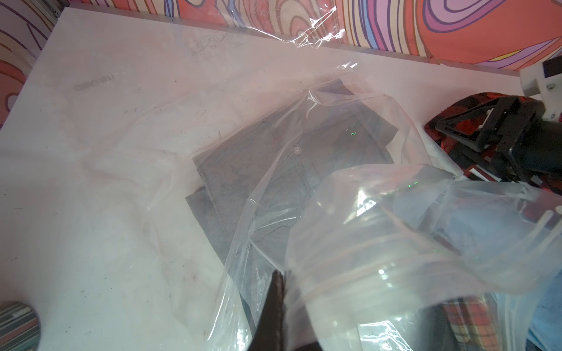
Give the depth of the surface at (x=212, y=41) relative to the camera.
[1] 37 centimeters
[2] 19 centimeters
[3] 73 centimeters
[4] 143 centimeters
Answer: 1
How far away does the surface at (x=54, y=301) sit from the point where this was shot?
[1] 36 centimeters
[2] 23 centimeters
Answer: 2
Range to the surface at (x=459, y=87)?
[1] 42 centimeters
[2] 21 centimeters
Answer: 1
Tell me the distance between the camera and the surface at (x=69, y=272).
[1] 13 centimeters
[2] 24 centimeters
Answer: 2
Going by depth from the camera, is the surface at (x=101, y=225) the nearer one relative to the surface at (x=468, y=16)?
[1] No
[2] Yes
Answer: 2
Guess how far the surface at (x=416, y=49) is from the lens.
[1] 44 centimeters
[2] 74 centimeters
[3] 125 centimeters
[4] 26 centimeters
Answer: 1
